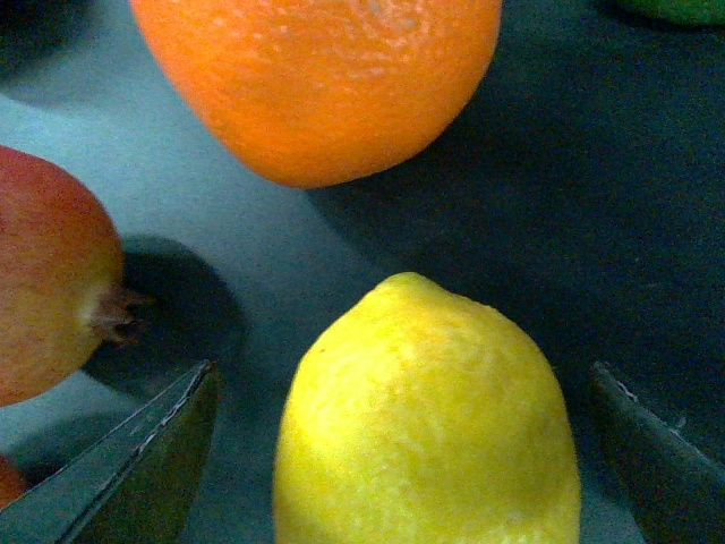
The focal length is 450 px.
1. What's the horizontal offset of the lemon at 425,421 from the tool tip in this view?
right by 0.2 centimetres
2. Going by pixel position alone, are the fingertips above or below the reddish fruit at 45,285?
below
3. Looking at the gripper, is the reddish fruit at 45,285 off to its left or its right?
left
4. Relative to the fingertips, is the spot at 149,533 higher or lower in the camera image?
lower
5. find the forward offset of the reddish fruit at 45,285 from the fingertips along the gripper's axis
about 1.1 centimetres
